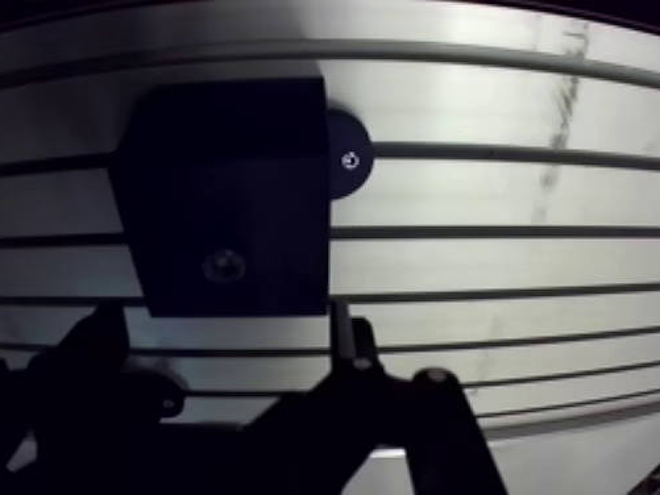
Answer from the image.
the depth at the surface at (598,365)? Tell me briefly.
The estimated depth of the surface at (598,365) from the camera is 36.6 centimeters.
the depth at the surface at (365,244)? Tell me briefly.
The estimated depth of the surface at (365,244) from the camera is 27.3 centimeters.
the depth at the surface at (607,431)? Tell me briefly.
The estimated depth of the surface at (607,431) from the camera is 42.7 centimeters.
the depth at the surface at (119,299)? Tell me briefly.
The estimated depth of the surface at (119,299) from the camera is 29.3 centimeters.
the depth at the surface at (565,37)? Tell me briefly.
The estimated depth of the surface at (565,37) from the camera is 19.8 centimeters.
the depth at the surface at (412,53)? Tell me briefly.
The estimated depth of the surface at (412,53) from the camera is 20.8 centimeters.
